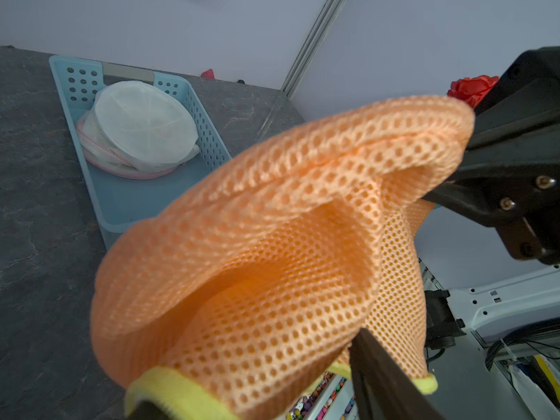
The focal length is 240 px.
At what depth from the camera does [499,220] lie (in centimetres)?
13.2

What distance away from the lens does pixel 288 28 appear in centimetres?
71.4

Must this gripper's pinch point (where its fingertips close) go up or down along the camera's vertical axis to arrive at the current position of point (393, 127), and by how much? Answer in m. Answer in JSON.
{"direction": "up", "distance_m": 0.068}

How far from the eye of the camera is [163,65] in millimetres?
590

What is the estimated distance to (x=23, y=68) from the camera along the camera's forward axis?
0.399 meters

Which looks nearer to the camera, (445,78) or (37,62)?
(37,62)

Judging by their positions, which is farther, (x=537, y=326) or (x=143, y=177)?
(x=537, y=326)

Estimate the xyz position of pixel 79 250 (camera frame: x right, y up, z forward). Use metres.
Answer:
(-0.261, -0.050, 0.309)

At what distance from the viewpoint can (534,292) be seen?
13.50 inches

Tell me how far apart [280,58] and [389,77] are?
1.162ft

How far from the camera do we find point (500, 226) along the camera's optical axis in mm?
137

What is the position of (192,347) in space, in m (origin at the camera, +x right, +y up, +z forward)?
(-0.025, -0.036, 0.067)

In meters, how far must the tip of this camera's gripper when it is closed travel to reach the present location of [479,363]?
0.802

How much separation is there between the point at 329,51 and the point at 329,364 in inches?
34.97

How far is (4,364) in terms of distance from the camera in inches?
9.13

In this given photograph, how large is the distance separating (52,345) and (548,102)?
1.404 ft

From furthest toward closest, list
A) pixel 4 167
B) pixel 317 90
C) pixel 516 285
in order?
pixel 317 90 > pixel 516 285 > pixel 4 167

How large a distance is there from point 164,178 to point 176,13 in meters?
0.372

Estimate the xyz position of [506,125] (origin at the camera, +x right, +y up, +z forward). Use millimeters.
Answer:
(96, 34, 99)

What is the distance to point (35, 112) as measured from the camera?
372 millimetres

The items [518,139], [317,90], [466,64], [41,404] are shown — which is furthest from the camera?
[317,90]

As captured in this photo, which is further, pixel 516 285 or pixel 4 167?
pixel 516 285

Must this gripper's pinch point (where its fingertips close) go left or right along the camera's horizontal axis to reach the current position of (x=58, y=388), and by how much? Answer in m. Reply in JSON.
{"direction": "left", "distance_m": 0.224}

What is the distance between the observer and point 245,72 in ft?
2.461

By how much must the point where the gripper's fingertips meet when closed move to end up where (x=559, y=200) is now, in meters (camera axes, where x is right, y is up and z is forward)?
(0.138, 0.054, 0.021)

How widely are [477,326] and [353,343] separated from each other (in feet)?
1.432

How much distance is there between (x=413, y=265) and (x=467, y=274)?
0.751 meters
